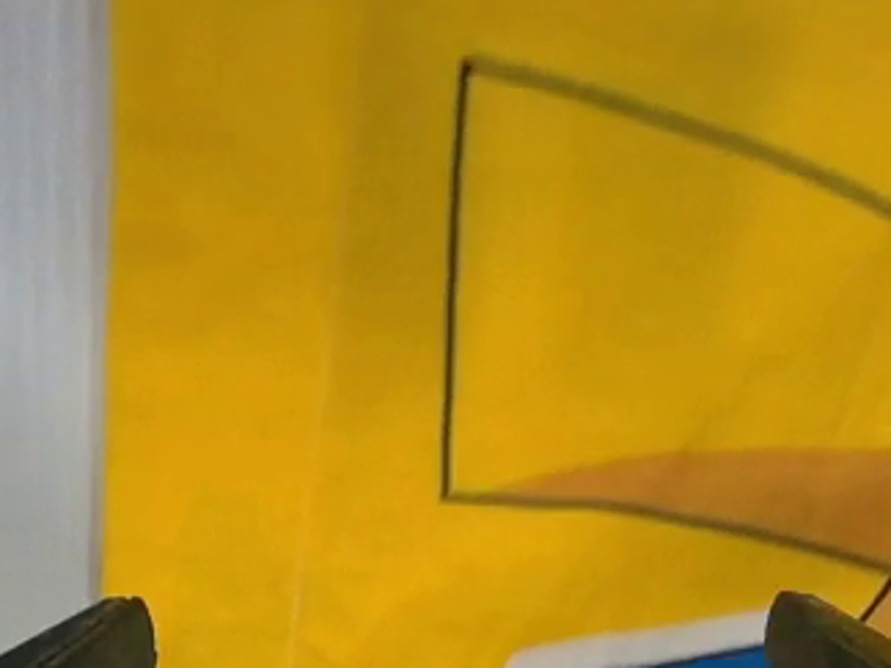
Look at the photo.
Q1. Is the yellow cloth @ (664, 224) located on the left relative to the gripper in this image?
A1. No.

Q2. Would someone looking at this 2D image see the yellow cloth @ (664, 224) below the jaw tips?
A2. No.

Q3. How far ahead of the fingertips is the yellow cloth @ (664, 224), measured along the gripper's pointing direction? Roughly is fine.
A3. 9 centimeters.

